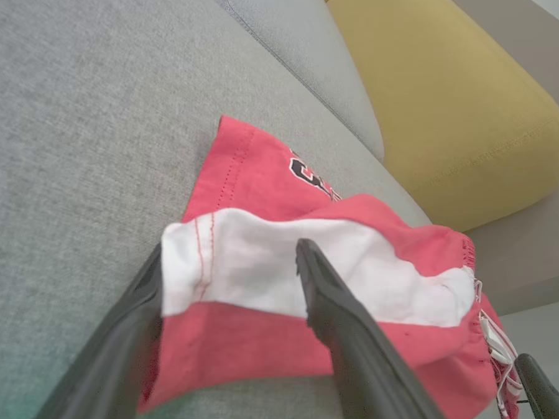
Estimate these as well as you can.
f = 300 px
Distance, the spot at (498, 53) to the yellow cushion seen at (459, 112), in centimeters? 19.5 cm
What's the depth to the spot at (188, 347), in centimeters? 9.1 cm
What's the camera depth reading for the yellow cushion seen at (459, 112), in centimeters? 77.0 cm
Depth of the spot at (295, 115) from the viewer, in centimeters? 27.2 cm
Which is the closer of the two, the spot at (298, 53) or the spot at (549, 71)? the spot at (298, 53)
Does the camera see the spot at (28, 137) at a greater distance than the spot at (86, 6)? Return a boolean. false
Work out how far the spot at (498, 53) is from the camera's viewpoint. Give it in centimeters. 80.7 cm
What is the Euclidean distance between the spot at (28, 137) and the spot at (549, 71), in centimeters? 125.6 cm
